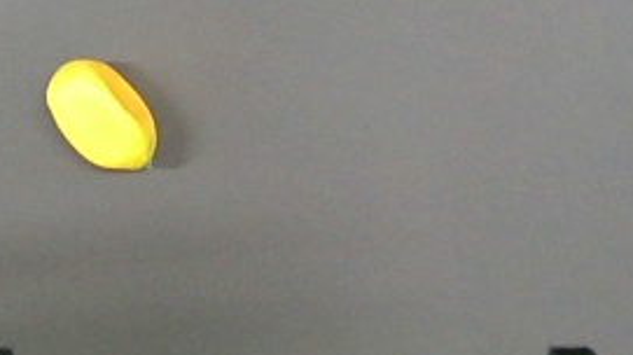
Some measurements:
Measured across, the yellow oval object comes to 5.2 centimetres.
